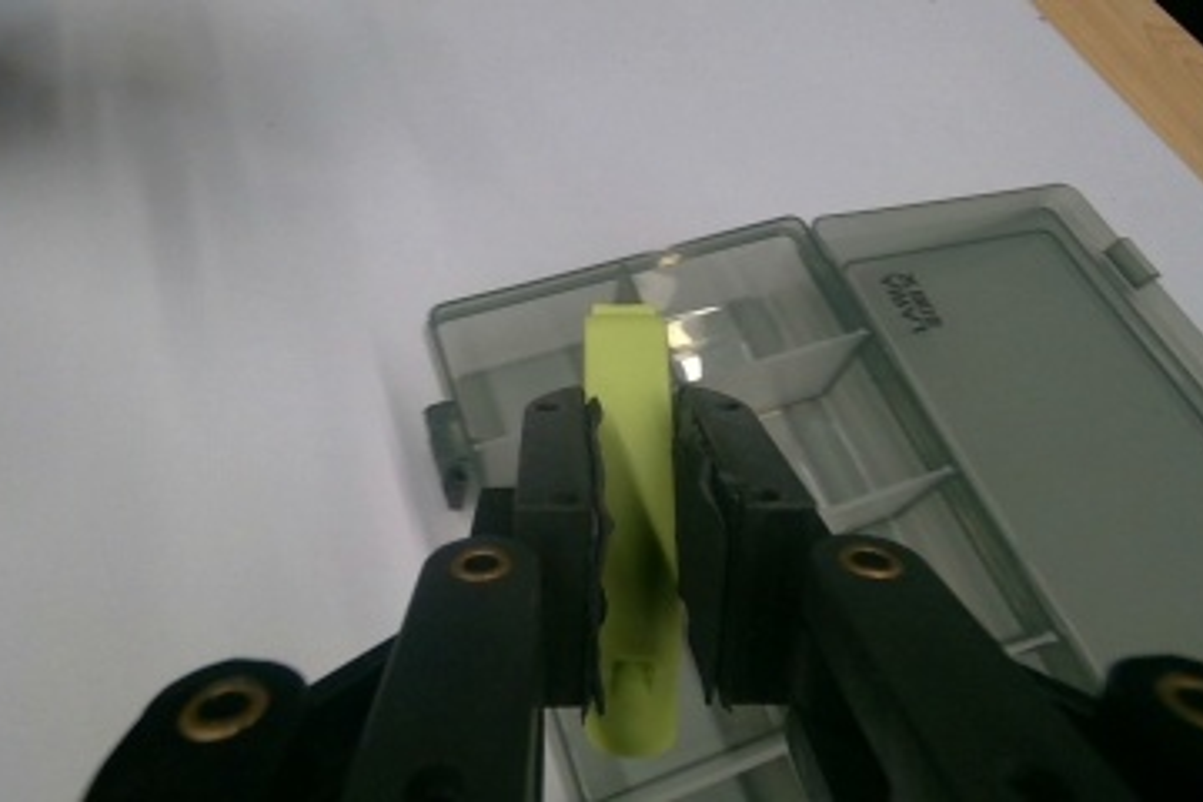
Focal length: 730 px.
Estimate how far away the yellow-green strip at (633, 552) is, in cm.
9.1
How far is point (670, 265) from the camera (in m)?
0.239
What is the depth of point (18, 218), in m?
0.284
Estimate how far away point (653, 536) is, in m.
0.088
